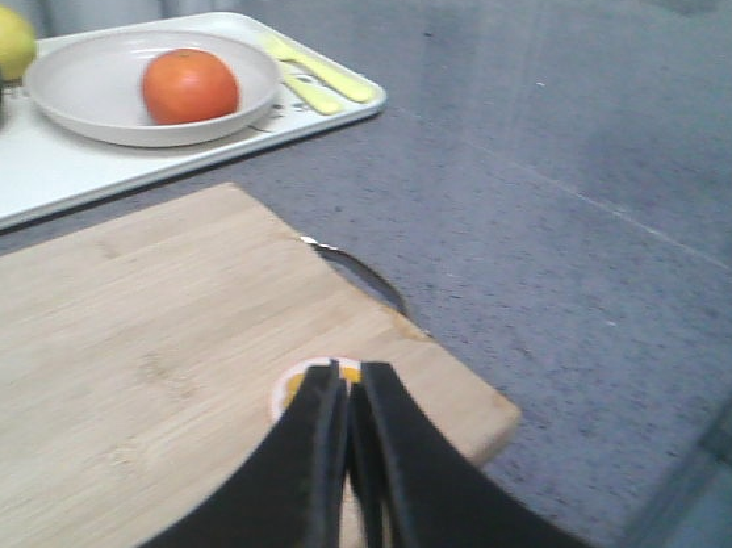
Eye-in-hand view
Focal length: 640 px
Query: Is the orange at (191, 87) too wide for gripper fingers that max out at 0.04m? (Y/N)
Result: Y
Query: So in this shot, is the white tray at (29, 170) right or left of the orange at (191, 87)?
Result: Left
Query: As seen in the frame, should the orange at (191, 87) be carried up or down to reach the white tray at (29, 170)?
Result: Down
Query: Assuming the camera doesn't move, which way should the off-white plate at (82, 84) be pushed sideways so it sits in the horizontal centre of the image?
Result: Right
